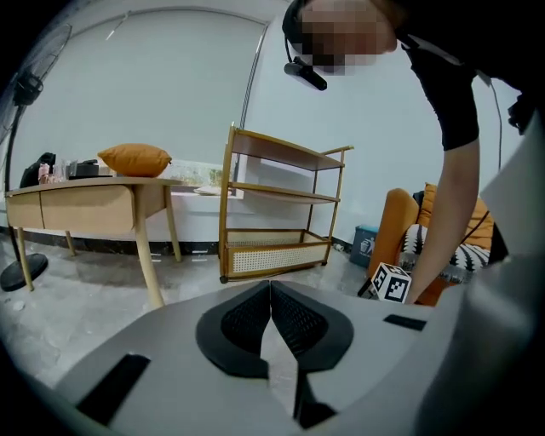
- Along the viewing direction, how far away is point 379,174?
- About 86.1cm.
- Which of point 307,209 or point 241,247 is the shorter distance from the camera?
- Point 241,247.
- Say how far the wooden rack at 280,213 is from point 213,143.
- About 68.8cm.
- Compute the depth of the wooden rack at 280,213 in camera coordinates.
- About 93.8cm.
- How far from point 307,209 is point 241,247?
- About 68.1cm.
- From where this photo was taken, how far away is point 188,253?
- About 74.1cm.
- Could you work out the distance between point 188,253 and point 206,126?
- About 86.4cm.
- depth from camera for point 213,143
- About 76.7cm.
